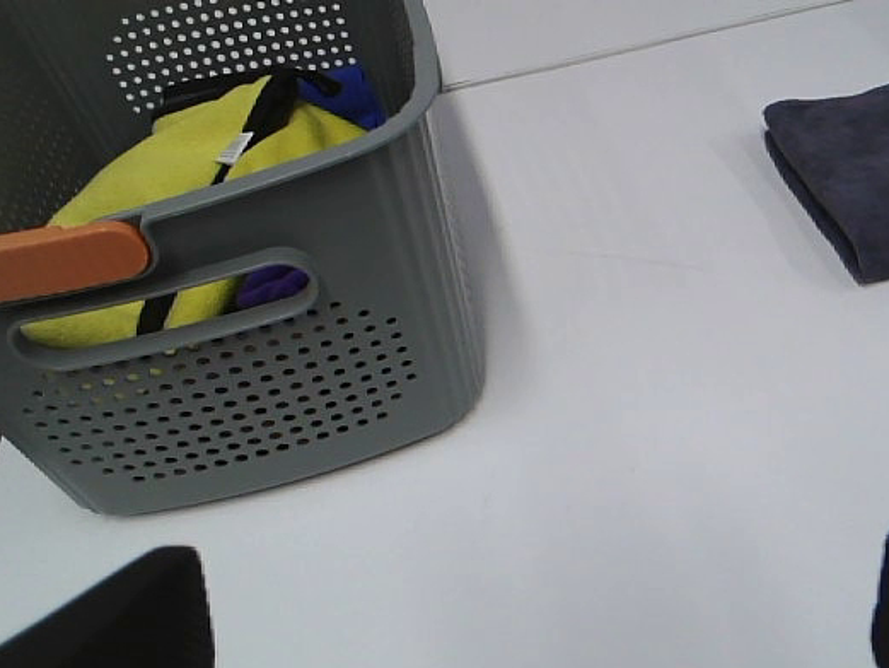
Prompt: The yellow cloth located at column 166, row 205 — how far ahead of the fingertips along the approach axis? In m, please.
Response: approx. 0.196 m

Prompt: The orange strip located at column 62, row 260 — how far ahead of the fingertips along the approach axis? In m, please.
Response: approx. 0.188 m

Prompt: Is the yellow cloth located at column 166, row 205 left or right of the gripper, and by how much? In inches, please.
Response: left 4.9 in

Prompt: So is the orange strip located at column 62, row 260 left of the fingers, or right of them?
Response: left

